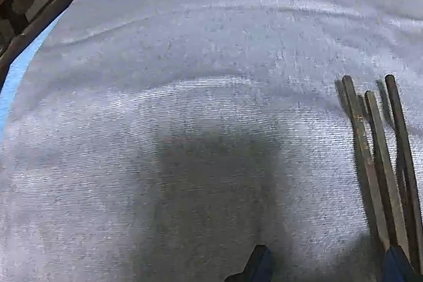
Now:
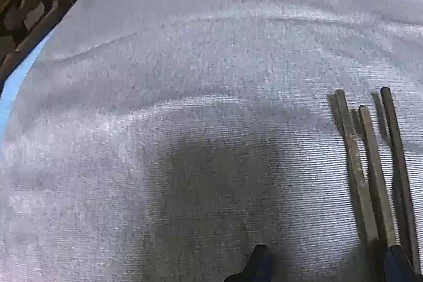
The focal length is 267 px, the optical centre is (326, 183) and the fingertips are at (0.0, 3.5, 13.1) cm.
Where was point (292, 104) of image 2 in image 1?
[302, 88]
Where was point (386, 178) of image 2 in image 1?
[391, 157]
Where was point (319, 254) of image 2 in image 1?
[328, 227]
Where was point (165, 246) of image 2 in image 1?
[175, 216]
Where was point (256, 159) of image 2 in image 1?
[268, 137]
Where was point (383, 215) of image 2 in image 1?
[389, 191]
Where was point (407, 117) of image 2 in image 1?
[410, 104]
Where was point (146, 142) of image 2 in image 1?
[159, 119]
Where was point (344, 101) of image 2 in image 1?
[351, 86]
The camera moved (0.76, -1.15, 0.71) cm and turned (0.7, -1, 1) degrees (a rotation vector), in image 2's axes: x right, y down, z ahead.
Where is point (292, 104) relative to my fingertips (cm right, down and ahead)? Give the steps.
Match in image 1: (302, 88)
Lens distortion: small
Corrected for the turn = (302, 88) rotated by (-0.7, 1, -1) degrees = (305, 92)
Parallax in x = 305 - 292 = 13 px
Pixels from centre = 305 - 326 = -21 px
Depth = (focal length * move right - pixels from centre * move ahead) / parallax = (267 * 0.76 - (-21) * 0.71) / 13 = (202.92 - (-14.91)) / 13 = 217.83 / 13 = 16.8 cm
Right of the camera ≈ -2.2 cm
Down from the camera ≈ -5.2 cm
From the fingertips = (right, down, depth) - fingertips = (-2.2, -5.2, 16.8) - (0.0, 3.5, 13.1) = (-2.2, -8.7, 3.7) cm
Would closing now pinch that exact spot? no
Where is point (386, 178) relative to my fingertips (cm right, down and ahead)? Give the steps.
Match in image 1: (391, 157)
Lens distortion: small
Corrected for the turn = (391, 157) rotated by (-0.7, 1, -1) degrees = (395, 159)
Parallax in y = 159 - 178 = -19 px
Pixels from centre = 159 - 183 = -24 px
Depth = (focal length * move down - pixels from centre * move ahead) / parallax = (267 * (-1.15) - (-24) * 0.71) / (-19) = (-307.05 - (-17.04)) / (-19) = -290.01 / (-19) = 15.3 cm
Right of the camera = (x - centre x) * depth / focal length = (386 - 326) * 15.3 / 267 = 3.4 cm
Down from the camera = (y - centre y) * depth / focal length = (178 - 183) * 15.3 / 267 = -0.3 cm
From the fingertips = (right, down, depth) - fingertips = (3.4, -0.3, 15.3) - (0.0, 3.5, 13.1) = (3.4, -3.8, 2.2) cm
Would closing now pinch that exact spot? no
